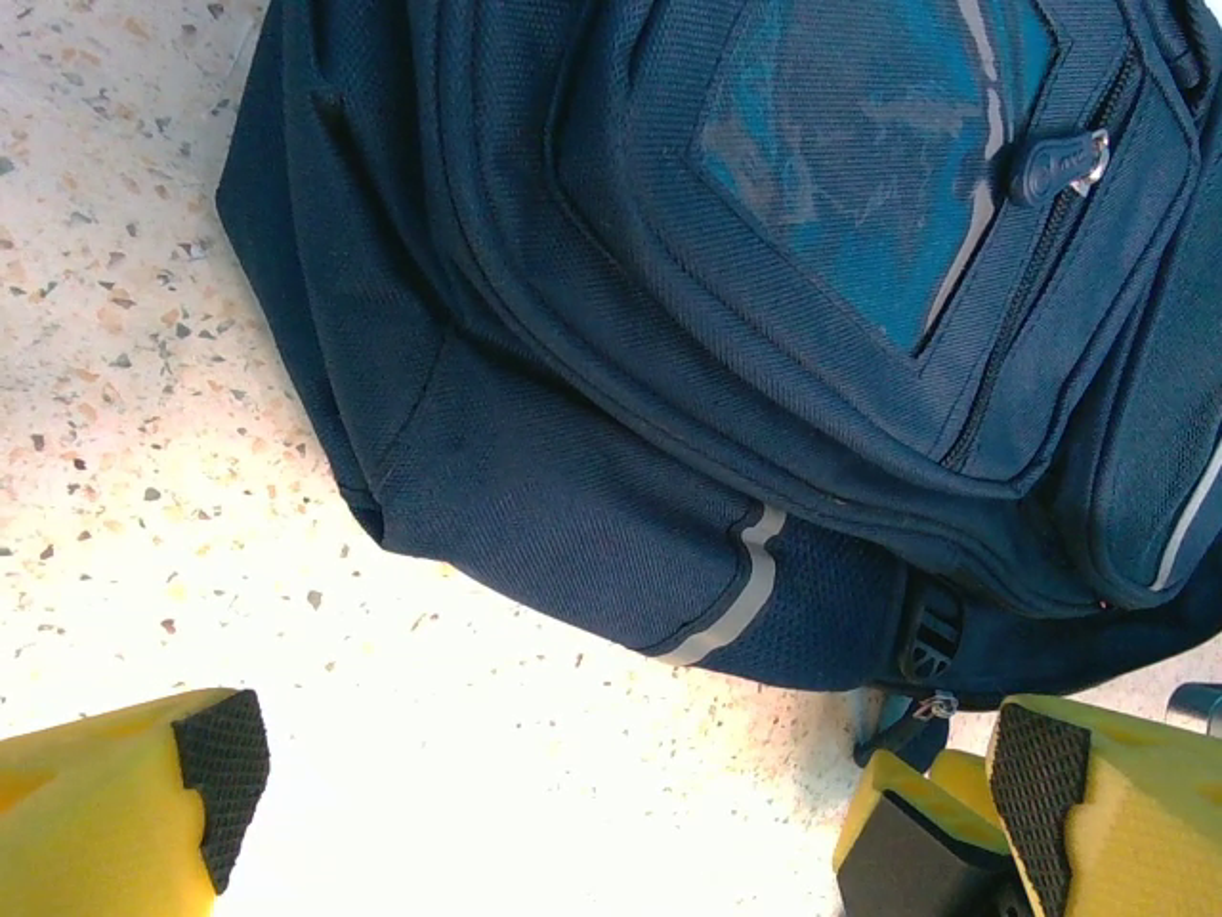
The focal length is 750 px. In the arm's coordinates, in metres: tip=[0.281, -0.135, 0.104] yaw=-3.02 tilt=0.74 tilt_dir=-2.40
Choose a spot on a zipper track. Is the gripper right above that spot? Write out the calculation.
Zipper track: at (1066, 205)
Where the gripper would land: (378, 584)
Offset right in the picture ~ 0.136 m
Offset up in the picture ~ 0.088 m
Picture right, in the arm's axes = (cos(yaw), sin(yaw)) = (cos(-3.02), sin(-3.02)) = (-0.993, -0.121)
Picture up, in the arm's axes = (-sin(yaw), cos(yaw)) = (0.121, -0.993)
Move = offset right * picture right + offset up * picture up = 0.136 * (-0.993, -0.121) + 0.088 * (0.121, -0.993) = (-0.124, -0.104) m
New position = tip + move = (0.281, -0.135) + (-0.124, -0.104) = (0.157, -0.239) m
Distance to move = sqrt((-0.124)**2 + (-0.104)**2) = 0.162 m
Lined up (within 0.02 m)? 0.162 >= 0.02, so no
